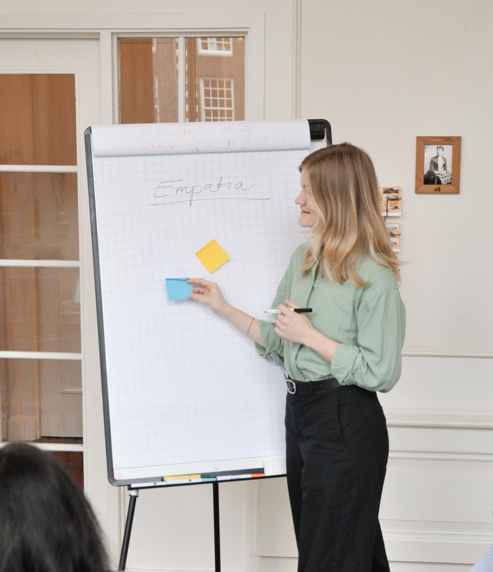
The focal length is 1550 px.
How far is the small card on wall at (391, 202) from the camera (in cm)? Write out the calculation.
Opposite edges: (389, 186), (389, 216)
True size ≈ 9.8 cm
Apparent size = 216 - 186 = 30 px
Distance = focal length × true size / apparent size = 1550 × 9.8 / 30 = 506.3 cm
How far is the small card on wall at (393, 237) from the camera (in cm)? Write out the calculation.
Opposite edges: (394, 222), (395, 252)
True size ≈ 9.9 cm
Apparent size = √((395 - 394)² + (252 - 222)²) = 30 px
Distance = focal length × true size / apparent size = 1550 × 9.9 / 30 = 511.5 cm
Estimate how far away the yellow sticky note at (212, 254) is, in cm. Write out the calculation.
Opposite edges: (204, 245), (220, 265)
True size ≈ 7.8 cm
Apparent size = √((220 - 204)² + (265 - 245)²) = 26 px
Distance = focal length × true size / apparent size = 1550 × 7.8 / 26 = 465.0 cm
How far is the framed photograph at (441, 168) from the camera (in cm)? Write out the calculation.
Opposite edges: (438, 136), (438, 193)
True size ≈ 18.8 cm
Apparent size = 193 - 136 = 57 px
Distance = focal length × true size / apparent size = 1550 × 18.8 / 57 = 511.2 cm
